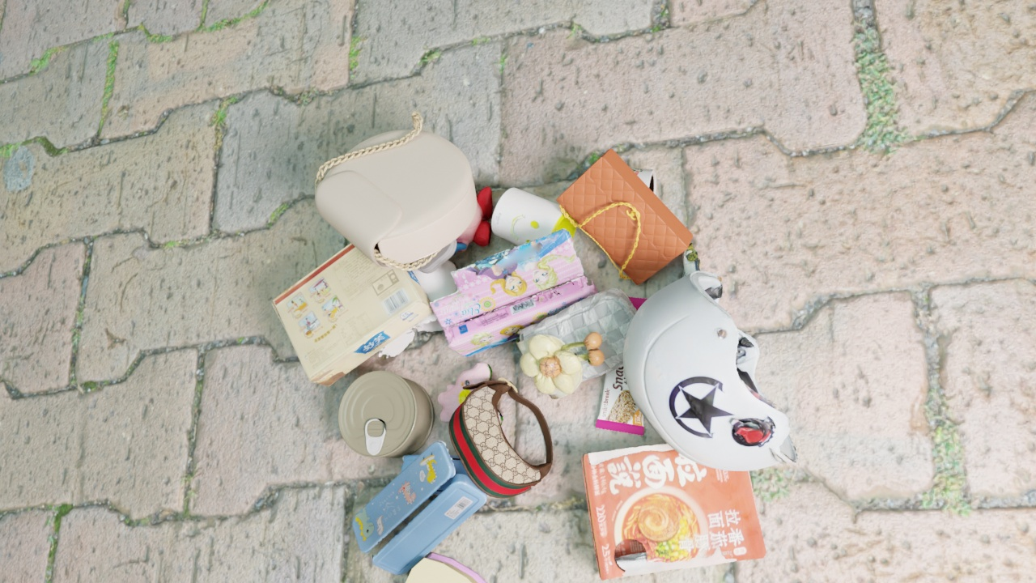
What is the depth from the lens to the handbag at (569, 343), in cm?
102.6
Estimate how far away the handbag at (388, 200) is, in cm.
107.9
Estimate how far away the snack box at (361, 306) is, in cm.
111.5
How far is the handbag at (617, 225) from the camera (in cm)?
105.2
